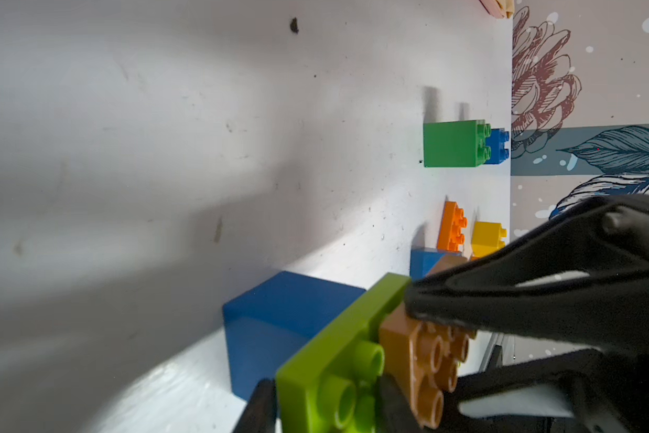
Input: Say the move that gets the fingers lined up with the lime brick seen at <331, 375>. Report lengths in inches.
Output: Right: 0.1 inches; up: 0.5 inches
